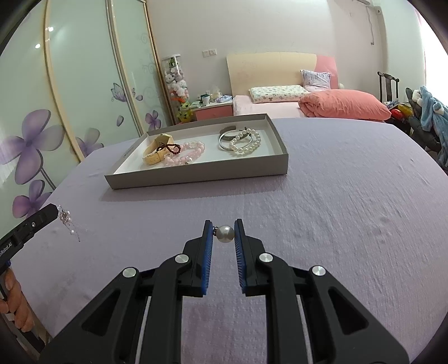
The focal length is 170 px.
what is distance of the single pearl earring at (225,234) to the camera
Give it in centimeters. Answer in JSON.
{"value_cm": 11.6}
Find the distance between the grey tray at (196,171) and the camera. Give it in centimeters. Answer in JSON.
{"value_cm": 25.2}
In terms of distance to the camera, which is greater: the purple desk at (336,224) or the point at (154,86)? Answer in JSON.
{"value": "point at (154,86)"}
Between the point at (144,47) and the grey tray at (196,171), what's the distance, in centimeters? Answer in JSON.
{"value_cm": 216.0}
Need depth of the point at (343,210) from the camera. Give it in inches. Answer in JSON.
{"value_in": 6.9}
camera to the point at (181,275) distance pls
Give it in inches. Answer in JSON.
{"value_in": 2.6}
